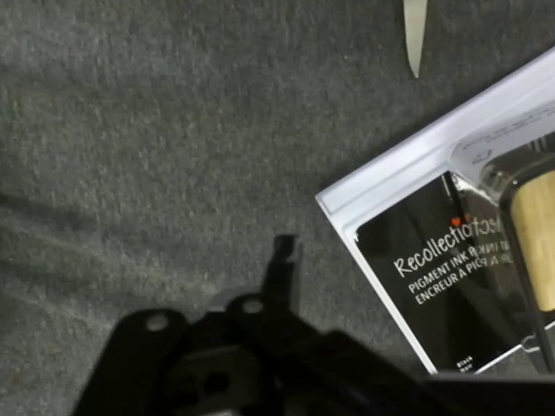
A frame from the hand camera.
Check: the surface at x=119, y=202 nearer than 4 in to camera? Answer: no
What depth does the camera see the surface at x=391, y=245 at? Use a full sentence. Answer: The surface at x=391, y=245 lies at roughly 9.7 in from the camera.
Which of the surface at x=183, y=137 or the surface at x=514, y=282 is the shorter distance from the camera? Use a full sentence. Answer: From the camera's viewpoint, the closer of the surface at x=183, y=137 and the surface at x=514, y=282 is the surface at x=514, y=282.
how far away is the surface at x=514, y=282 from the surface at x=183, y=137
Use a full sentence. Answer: In the real scene, the surface at x=183, y=137 and the surface at x=514, y=282 are separated by 5.8 in, point to point.
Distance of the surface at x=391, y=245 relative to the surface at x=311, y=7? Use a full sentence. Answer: Between the surface at x=311, y=7 and the surface at x=391, y=245, the distance is 4.4 in.
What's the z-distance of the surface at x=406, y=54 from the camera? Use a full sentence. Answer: The z-distance from the camera to the surface at x=406, y=54 is 8.9 in.
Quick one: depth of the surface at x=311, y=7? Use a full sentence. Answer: Looking through the camera, the surface at x=311, y=7 is about 8.7 in away.
